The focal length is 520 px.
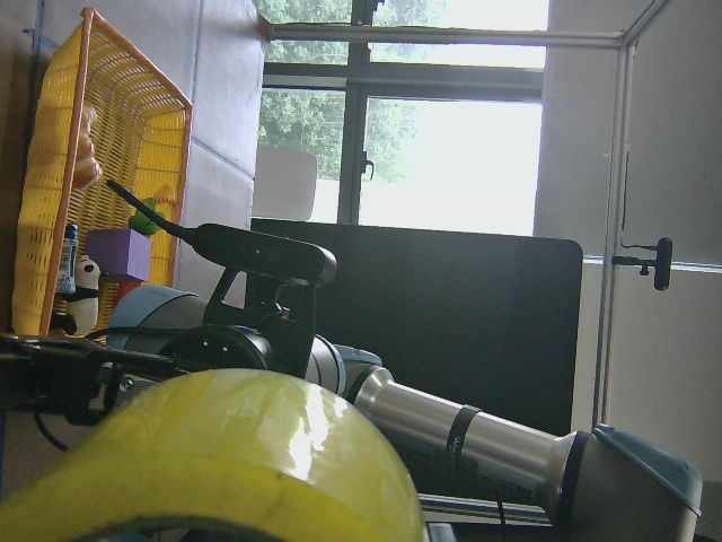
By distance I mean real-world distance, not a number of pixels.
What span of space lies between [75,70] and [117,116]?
0.578 ft

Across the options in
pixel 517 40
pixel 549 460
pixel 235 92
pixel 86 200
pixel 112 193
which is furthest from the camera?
pixel 517 40

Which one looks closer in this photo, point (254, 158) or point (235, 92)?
point (235, 92)

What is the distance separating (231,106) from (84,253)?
2.021ft

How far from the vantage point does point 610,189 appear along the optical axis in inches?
50.12

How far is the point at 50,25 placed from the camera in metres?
0.605

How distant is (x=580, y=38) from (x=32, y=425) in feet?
4.438

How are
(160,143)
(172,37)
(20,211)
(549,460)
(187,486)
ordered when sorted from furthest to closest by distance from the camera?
1. (172,37)
2. (160,143)
3. (20,211)
4. (549,460)
5. (187,486)

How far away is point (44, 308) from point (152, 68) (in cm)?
35.9

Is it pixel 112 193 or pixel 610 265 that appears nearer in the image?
pixel 112 193

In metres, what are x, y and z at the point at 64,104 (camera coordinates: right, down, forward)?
(-0.322, -0.184, 0.568)

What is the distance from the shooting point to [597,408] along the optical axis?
1214mm

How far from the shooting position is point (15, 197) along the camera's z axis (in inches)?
22.62

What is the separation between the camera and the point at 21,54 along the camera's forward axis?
22.32 inches

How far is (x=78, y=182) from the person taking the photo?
24.19 inches

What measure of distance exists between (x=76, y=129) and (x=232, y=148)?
0.668 m

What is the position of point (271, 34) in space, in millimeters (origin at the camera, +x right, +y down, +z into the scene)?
(-235, -625, 1369)

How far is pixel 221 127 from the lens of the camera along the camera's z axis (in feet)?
3.728

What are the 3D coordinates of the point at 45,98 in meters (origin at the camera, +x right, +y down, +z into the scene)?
(-0.351, -0.195, 0.581)

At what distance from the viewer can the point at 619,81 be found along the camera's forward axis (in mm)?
1292

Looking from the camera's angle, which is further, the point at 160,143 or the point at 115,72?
the point at 160,143

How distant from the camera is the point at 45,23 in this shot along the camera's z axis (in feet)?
1.964

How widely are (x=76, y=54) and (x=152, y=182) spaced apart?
0.862ft
